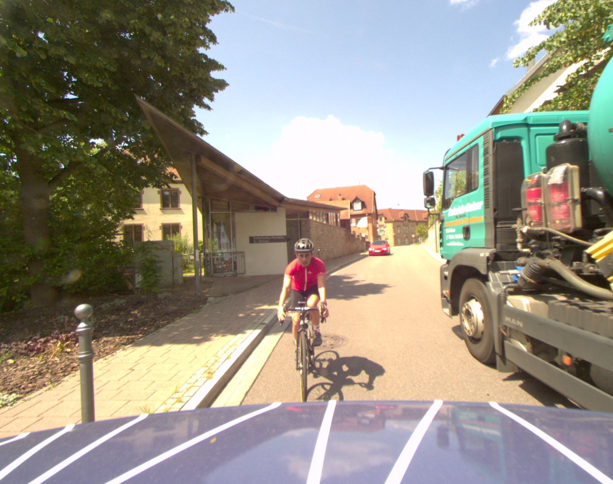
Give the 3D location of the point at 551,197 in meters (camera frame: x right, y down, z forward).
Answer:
(2.23, -0.40, 2.65)

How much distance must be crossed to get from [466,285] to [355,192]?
181ft

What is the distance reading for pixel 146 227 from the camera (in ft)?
97.9

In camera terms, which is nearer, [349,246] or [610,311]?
[610,311]

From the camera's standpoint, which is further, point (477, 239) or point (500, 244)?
point (477, 239)

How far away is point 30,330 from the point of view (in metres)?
6.80

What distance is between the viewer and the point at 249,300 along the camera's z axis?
870 cm

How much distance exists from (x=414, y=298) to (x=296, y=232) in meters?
11.1

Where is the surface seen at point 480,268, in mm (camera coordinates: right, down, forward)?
(1990, 300, 3390)

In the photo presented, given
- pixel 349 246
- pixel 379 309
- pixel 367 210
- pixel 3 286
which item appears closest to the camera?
pixel 379 309

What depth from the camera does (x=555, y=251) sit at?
230 cm

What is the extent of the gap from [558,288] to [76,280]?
32.2 ft

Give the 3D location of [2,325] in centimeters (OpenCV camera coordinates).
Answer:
(-658, 182, 746)

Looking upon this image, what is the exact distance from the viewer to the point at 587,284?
2205mm

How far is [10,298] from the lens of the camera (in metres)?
8.20

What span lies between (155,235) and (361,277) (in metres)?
22.9

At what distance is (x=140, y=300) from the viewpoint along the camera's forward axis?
8.84 meters

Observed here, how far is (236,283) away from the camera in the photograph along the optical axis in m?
12.4

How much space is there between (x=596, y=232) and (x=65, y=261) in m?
10.2

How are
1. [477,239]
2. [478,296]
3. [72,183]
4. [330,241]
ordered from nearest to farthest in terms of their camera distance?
[477,239]
[478,296]
[72,183]
[330,241]

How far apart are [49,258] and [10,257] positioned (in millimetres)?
683

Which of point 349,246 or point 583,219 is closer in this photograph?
point 583,219

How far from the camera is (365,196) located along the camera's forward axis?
182ft
